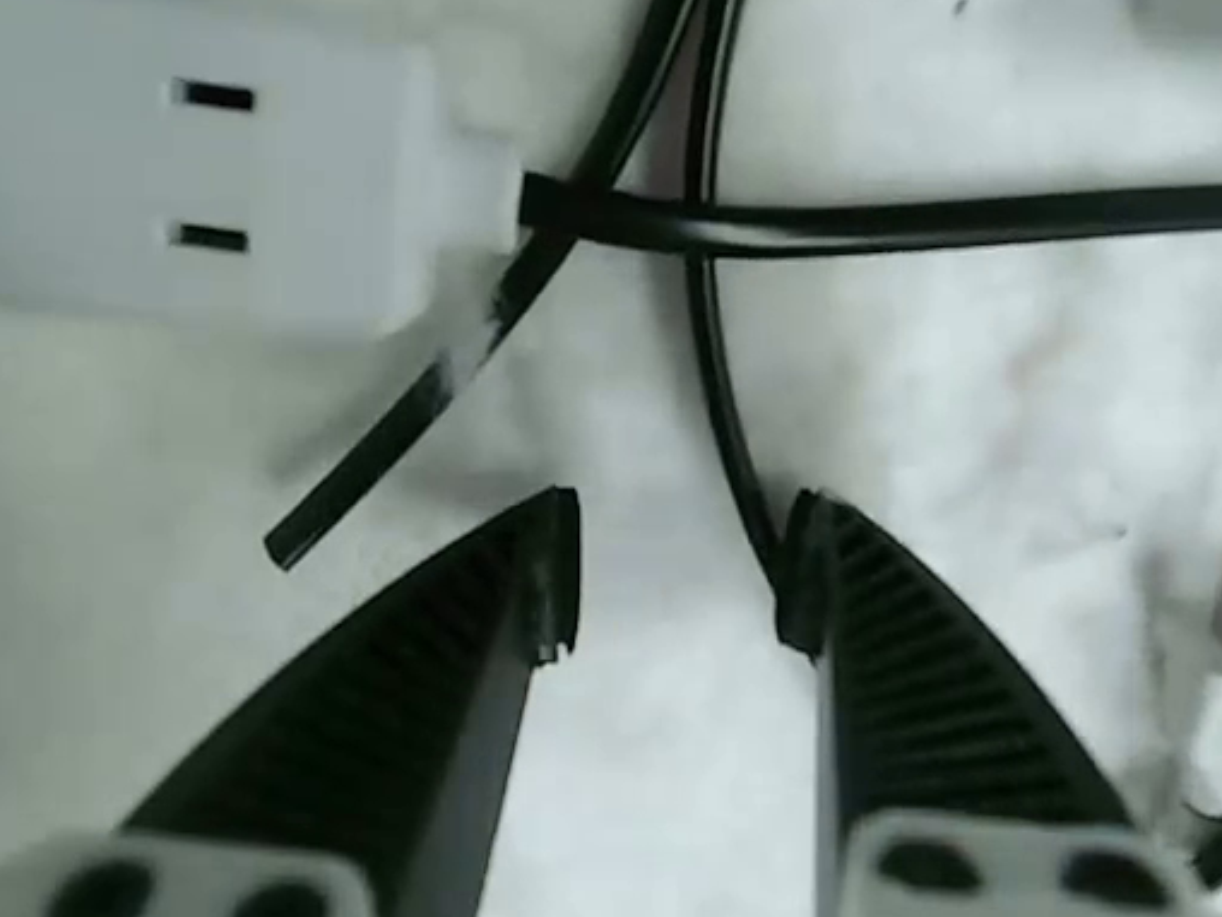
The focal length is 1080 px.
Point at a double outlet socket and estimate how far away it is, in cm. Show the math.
Pixel: (131, 150)
Endpoints: (166, 314), (202, 3)
Apparent span = sqrt((202 - 166)^2 + (314 - 3)^2) = 313 px
True span ≈ 2.7 cm
Depth = focal length * true span / apparent span = 1080 * 2.7 / 313 = 9.3 cm
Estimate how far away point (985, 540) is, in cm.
12.6
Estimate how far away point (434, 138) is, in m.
0.100
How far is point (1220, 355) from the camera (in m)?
0.121
